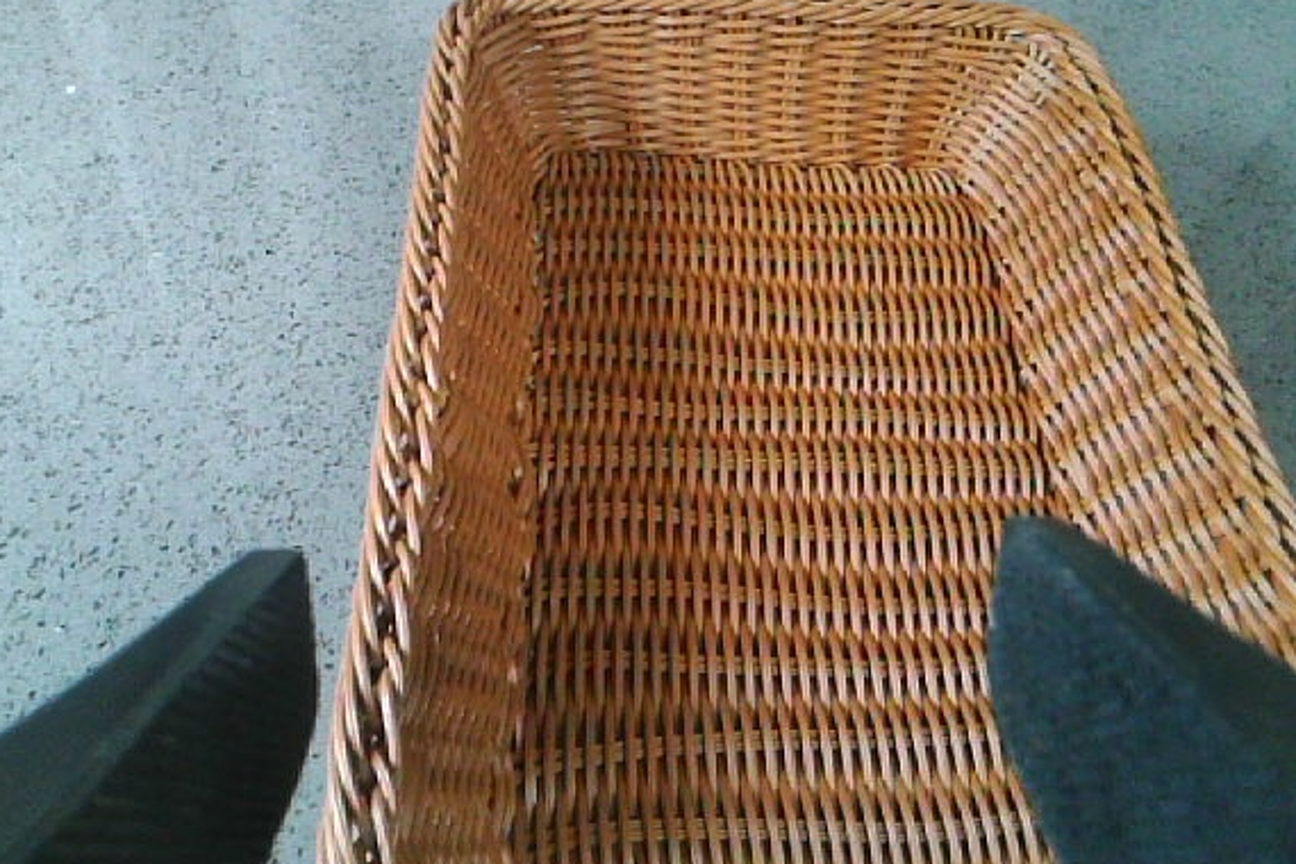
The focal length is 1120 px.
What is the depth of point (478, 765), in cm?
27.6
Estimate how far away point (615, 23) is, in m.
0.407
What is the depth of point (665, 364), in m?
0.375
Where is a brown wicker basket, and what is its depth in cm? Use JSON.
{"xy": [799, 285], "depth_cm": 39.9}
